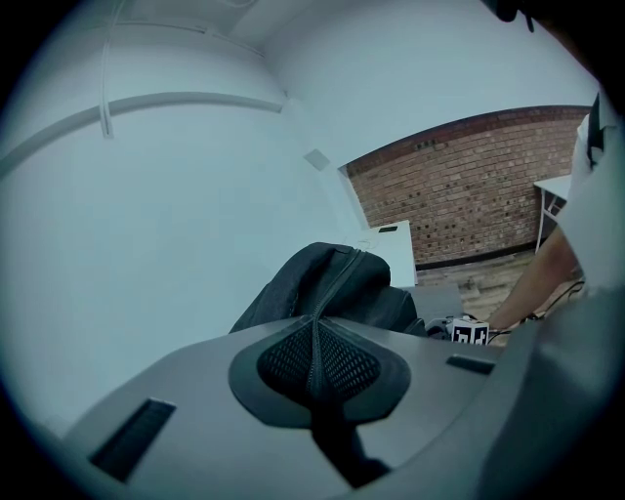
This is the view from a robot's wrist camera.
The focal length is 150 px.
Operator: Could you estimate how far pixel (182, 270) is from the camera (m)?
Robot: 0.427 meters
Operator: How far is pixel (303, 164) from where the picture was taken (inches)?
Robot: 44.4 inches
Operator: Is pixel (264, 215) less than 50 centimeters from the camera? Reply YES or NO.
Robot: NO
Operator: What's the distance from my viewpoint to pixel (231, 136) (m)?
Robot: 0.667 meters
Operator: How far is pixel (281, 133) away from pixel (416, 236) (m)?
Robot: 1.628 meters
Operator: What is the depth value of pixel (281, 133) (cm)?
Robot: 100.6 centimeters
